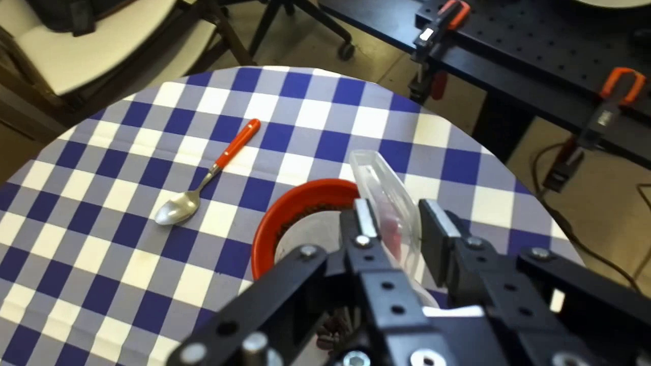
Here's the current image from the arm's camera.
Q: What's the camera depth reading for the bowl at <266, 244>?
A: 423 millimetres
Q: I'd like the distance from the camera to the spot at <308, 261>.
A: 116 millimetres
Q: Find which of the spot at <210, 314> and the handle at <237, 144> lies farther from the camera.
A: the handle at <237, 144>
Q: Looking at this photo, what's the depth of the spot at <129, 134>?
A: 591 millimetres
Q: What's the z-distance of the spot at <167, 77> from the camera?
A: 1081 millimetres
Q: what depth is the spot at <463, 25> at
A: 489 millimetres
Q: i need the depth for the spot at <598, 57>
A: 437 millimetres
Q: From where this photo was taken, how far away is the spot at <351, 130>?
A: 511 millimetres
